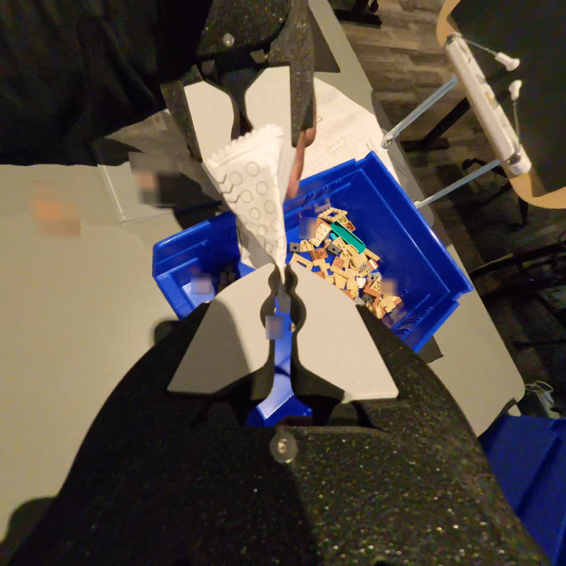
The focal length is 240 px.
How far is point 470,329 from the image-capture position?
1.323 feet

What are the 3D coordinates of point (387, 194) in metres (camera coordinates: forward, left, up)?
(0.309, -0.135, 0.115)

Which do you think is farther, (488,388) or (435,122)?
(435,122)

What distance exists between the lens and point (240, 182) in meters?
0.113

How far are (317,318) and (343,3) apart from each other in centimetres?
311.3

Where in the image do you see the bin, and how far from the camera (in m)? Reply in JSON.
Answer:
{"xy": [434, 245], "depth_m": 0.293}

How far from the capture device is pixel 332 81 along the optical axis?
471mm

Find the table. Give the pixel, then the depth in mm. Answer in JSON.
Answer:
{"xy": [76, 306], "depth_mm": 250}

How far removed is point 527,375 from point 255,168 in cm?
218.0

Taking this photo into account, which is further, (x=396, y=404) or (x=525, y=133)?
(x=525, y=133)

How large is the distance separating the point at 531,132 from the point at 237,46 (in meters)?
0.349

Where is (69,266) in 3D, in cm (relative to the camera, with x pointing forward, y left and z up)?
(25.7, 23.1, 1.8)

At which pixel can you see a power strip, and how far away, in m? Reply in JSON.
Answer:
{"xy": [490, 128], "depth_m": 0.294}

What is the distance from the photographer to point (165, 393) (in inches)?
2.48

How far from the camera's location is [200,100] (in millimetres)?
141

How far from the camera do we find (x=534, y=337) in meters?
1.599

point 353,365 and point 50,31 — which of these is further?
point 50,31

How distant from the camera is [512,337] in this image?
154.7 centimetres

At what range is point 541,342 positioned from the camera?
1561mm

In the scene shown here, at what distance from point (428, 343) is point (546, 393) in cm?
175.7

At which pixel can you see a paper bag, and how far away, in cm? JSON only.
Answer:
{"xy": [260, 208], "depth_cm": 11.6}
